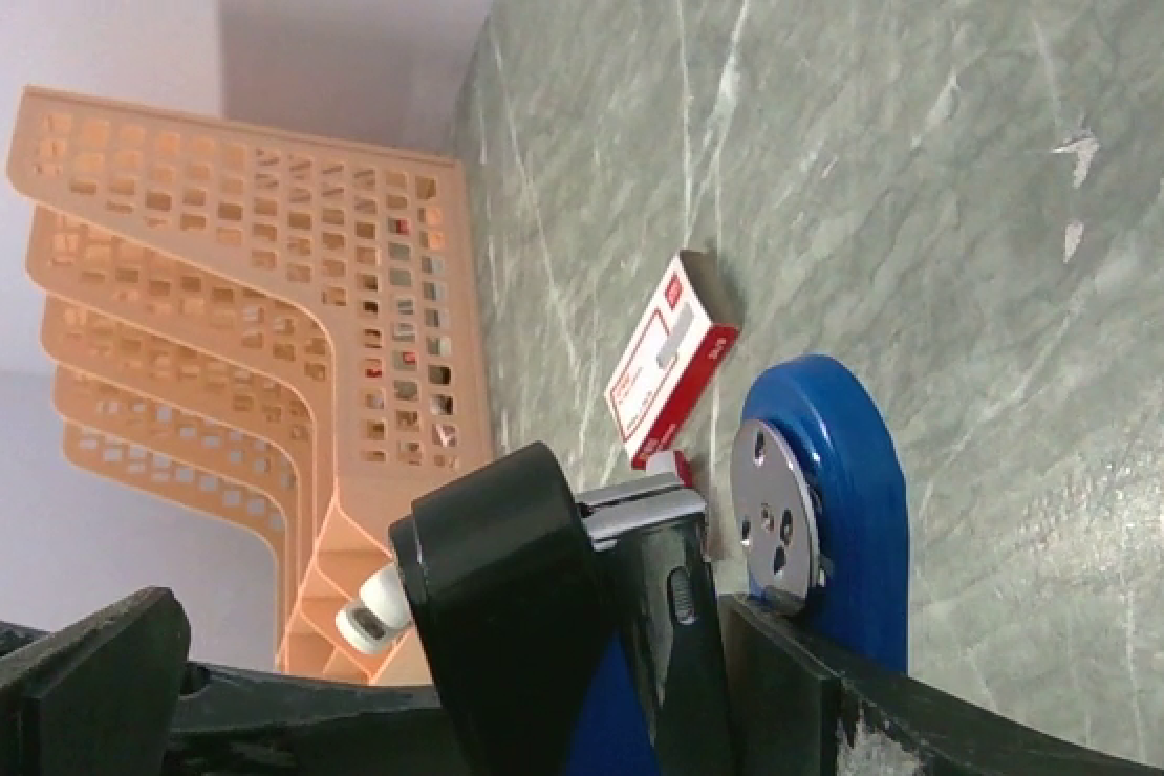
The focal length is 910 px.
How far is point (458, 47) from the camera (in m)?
0.606
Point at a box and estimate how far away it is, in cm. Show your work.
Pixel: (684, 336)
Edges: (623, 446), (717, 275)
Span in the image = √((717 − 623)² + (446 − 275)²) = 195 px
Actual span ≈ 6.9 cm
Distance = focal length × actual span ÷ span in the image = 910 × 6.9 ÷ 195 = 32.2 cm
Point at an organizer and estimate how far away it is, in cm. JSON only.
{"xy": [265, 242], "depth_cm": 53.6}
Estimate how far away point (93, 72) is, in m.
0.605
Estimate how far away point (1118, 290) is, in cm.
16.6
